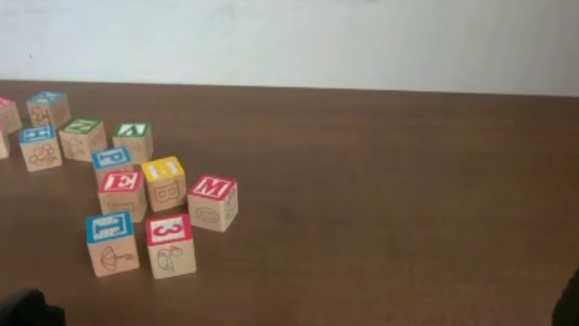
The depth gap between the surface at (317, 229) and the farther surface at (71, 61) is 23.1 centimeters.
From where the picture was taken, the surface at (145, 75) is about 62.2 centimeters away.
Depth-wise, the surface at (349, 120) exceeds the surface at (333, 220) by 15.7 centimeters.
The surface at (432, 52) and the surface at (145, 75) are 37.1 centimeters apart.
